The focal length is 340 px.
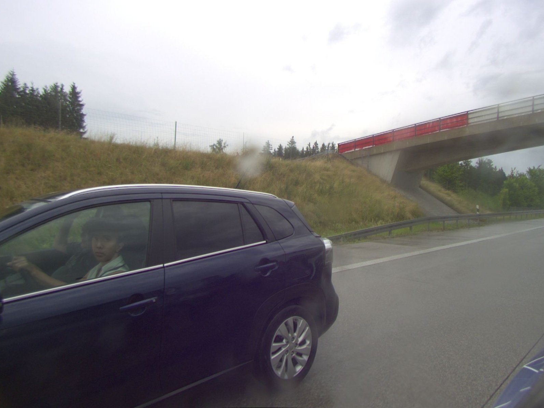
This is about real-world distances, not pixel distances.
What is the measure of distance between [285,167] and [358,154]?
12891 millimetres

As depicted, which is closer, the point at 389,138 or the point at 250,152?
the point at 250,152

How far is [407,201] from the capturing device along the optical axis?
25197mm

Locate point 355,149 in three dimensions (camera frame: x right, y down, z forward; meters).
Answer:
(8.12, -5.08, 32.94)

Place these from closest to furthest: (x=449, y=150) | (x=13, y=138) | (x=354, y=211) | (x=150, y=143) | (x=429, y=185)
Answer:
(x=13, y=138)
(x=150, y=143)
(x=354, y=211)
(x=449, y=150)
(x=429, y=185)

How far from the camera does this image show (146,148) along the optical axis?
16.9m

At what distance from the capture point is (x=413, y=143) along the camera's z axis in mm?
28716

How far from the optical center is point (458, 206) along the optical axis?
3329 cm

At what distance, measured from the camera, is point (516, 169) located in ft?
146

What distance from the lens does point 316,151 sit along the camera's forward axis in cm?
3263

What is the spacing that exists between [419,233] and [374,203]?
6.65m

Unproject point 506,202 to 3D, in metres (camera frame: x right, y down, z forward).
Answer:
(28.18, -0.22, 41.40)

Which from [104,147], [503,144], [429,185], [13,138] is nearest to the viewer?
[13,138]

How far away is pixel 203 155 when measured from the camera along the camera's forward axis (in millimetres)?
18752

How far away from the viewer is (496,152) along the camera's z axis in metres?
27.8

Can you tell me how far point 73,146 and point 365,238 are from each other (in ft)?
41.8

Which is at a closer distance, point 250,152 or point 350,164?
point 250,152

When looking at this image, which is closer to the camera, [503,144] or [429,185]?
[503,144]

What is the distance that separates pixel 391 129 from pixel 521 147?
374 inches

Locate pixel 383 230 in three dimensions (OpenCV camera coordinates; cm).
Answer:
(475, 108, 1458)

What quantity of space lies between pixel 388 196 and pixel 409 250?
15501mm

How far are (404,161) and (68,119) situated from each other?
55.0m

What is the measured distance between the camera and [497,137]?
26.2 m
